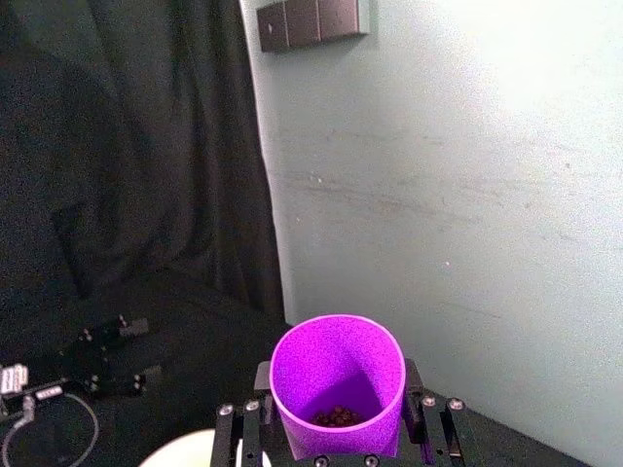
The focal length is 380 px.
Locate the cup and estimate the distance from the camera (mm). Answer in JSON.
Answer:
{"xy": [338, 384], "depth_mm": 171}

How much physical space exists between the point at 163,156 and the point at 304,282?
490 millimetres

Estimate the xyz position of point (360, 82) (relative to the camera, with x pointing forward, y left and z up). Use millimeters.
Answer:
(755, -98, 300)

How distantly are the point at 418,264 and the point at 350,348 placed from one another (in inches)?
26.42

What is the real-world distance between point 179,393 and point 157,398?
3.1cm

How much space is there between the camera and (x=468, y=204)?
0.689 m

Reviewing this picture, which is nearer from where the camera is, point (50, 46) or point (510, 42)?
point (510, 42)

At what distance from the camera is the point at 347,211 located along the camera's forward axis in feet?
2.907

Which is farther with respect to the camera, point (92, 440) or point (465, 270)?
point (465, 270)

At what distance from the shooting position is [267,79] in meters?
0.921

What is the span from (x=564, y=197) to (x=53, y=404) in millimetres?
806

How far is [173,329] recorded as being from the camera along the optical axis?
2.254 ft

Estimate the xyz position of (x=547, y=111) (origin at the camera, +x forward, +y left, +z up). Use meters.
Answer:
(0.566, -0.353, 0.183)

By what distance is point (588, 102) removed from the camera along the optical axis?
531mm

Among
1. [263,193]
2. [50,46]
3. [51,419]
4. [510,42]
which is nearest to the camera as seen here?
[51,419]

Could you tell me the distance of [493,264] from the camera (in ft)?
2.278

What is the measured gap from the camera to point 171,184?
2.962 feet

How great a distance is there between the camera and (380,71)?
722 mm
